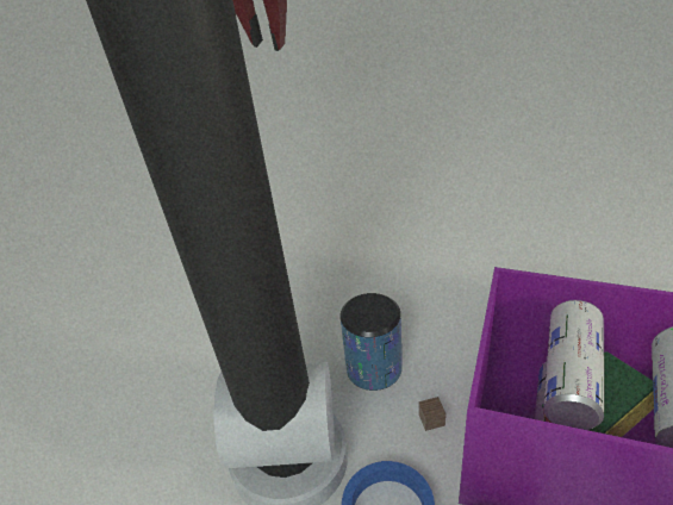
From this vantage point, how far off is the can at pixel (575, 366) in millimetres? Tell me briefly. Estimated at 565 millimeters.
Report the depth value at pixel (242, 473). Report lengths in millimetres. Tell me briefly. Maybe 654 millimeters.
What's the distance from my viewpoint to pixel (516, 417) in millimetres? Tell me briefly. About 524 millimeters.
